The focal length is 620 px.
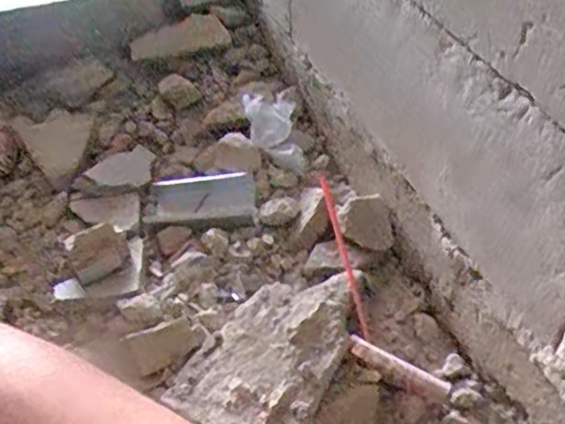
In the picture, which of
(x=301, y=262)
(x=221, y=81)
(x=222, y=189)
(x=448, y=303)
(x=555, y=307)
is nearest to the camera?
(x=555, y=307)

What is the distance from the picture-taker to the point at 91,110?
31.86 inches

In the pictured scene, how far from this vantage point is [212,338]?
0.690m

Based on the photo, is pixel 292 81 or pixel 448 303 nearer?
pixel 448 303

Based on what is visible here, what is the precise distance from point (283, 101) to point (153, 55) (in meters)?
0.193

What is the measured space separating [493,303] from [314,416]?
0.210 meters

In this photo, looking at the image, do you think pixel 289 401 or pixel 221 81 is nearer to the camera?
pixel 289 401

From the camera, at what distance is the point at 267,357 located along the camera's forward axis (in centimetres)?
64.6

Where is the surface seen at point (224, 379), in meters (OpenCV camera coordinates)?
(-0.060, 0.174, 0.646)

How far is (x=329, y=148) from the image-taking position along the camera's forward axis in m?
0.883

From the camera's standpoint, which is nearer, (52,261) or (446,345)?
(446,345)

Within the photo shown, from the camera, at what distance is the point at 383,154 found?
0.741 m

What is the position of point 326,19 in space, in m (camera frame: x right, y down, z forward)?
(0.054, -0.235, 0.752)

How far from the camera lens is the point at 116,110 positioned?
0.837 meters

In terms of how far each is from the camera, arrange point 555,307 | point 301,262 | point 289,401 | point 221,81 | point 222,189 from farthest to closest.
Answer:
point 221,81, point 222,189, point 301,262, point 289,401, point 555,307

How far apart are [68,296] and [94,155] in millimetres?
208

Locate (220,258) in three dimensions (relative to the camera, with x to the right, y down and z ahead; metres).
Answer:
(-0.078, 0.058, 0.780)

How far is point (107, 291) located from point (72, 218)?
0.192 m

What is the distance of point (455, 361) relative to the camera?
2.200ft

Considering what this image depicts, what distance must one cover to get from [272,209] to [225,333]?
191 mm

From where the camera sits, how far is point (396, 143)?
71.0cm

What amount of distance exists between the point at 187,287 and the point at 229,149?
0.708 ft

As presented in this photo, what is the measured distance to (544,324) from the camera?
1.705 feet
